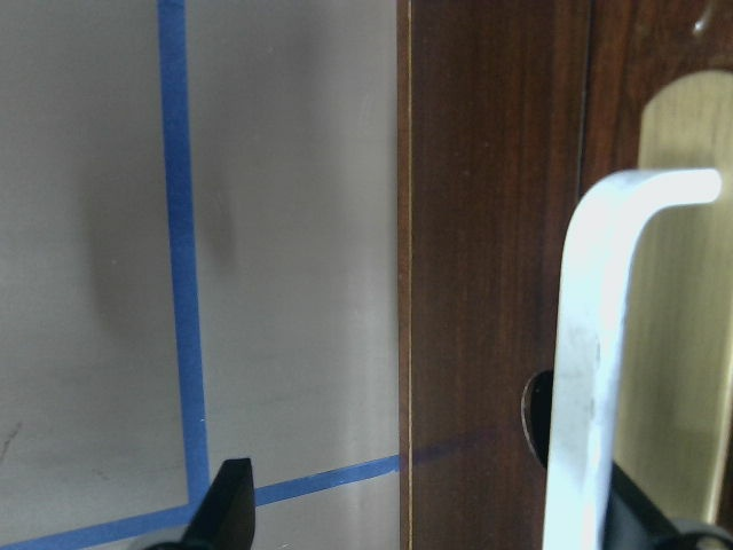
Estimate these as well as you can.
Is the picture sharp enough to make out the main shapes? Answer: Yes, the main shapes are clear, though the image is a little soft.
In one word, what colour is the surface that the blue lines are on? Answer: Grey
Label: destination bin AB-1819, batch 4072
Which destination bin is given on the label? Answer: The destination bin is AB-1819.
I want to know how far the point at (x=616, y=104) is from the camera. (Unit: cm) Return JSON. Answer: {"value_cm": 14.7}
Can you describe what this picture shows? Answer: A close view of a white curved handle in front of dark brown wood-look panels, beside a grey surface marked with blue tape lines.
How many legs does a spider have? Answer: A spider has eight legs.
